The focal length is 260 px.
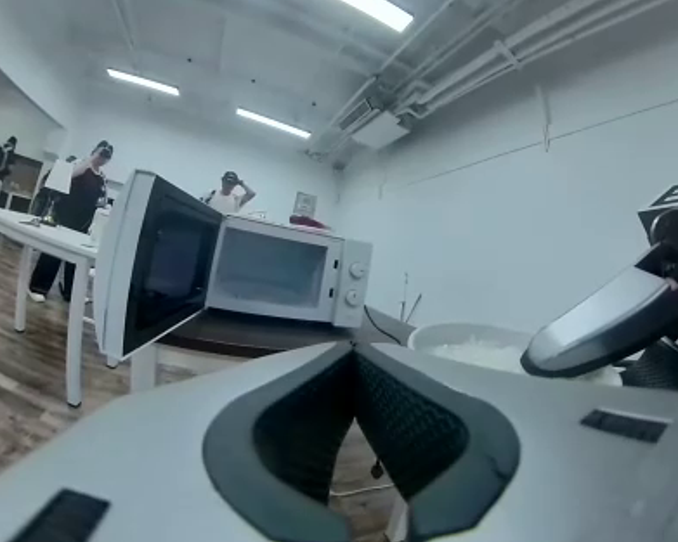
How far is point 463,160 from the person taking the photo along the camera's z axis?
240.8cm

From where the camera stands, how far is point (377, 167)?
400.0 cm

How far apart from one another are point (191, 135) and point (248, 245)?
4868mm

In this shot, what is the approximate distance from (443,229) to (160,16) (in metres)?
4.569

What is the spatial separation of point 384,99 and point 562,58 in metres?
2.143

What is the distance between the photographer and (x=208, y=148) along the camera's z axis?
13.995 feet

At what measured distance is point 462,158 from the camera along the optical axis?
7.976 ft

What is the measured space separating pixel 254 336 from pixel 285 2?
3326 millimetres

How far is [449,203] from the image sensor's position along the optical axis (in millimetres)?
2557

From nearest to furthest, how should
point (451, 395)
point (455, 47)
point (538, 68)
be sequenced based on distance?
1. point (451, 395)
2. point (538, 68)
3. point (455, 47)

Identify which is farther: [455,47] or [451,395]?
[455,47]

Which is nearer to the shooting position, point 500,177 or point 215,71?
point 500,177

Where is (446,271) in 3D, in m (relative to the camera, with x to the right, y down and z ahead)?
(1.068, 0.027, 2.518)

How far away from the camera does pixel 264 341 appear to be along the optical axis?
21.89 inches

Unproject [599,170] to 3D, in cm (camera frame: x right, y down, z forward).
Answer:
(183.7, -60.6, 125.1)

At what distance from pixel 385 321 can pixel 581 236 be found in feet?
5.285

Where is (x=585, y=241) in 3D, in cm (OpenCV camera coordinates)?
(168.2, -11.2, 137.4)

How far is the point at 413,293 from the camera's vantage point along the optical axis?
2.906 m

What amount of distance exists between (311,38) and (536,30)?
2.382 m

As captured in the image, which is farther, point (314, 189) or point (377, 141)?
point (314, 189)

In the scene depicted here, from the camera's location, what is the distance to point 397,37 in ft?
6.948

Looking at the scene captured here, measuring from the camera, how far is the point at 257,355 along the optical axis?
0.520 metres

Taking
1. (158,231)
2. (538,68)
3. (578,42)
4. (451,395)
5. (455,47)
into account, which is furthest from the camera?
(455,47)
